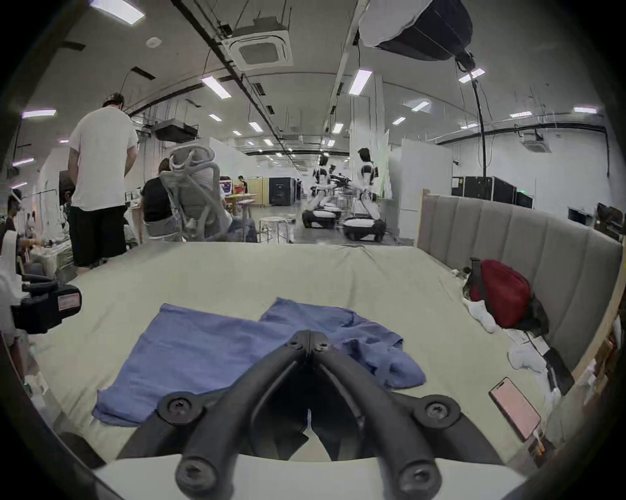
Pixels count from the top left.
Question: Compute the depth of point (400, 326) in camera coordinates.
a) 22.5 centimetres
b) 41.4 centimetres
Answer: b) 41.4 centimetres

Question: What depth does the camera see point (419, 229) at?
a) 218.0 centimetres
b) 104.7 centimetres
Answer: b) 104.7 centimetres

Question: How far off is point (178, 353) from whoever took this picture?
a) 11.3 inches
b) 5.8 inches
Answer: a) 11.3 inches

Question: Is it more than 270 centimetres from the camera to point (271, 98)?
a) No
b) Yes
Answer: b) Yes

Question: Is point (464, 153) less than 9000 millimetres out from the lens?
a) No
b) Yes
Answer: b) Yes

